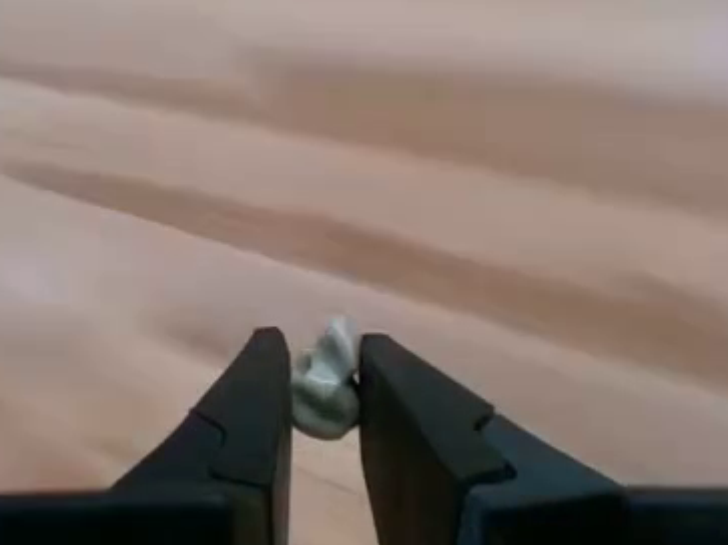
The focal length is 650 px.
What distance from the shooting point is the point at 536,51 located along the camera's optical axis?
8.06 inches

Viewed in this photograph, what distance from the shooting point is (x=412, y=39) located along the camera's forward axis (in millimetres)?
217

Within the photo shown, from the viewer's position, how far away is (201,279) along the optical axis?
231 millimetres

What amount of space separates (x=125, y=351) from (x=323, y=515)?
0.10 metres

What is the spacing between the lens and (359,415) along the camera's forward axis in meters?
0.10

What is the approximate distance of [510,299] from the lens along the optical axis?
200 mm

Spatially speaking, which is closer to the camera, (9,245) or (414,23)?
(414,23)

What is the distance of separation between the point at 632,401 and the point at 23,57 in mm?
272

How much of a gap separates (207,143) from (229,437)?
0.612 feet

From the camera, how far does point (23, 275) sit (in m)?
0.26

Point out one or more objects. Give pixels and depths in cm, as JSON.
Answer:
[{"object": "small pale trinket", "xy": [325, 379], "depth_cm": 10.6}]

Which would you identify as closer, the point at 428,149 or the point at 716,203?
the point at 716,203

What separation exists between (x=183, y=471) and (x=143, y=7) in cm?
24.1

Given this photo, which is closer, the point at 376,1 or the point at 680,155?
the point at 680,155

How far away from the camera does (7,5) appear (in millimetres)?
275

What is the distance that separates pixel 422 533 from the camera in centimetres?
7.5

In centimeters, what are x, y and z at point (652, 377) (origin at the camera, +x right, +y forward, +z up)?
(7.7, 18.8, -2.8)

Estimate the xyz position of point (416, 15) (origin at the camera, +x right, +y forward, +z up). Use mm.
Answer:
(17, 217, 86)
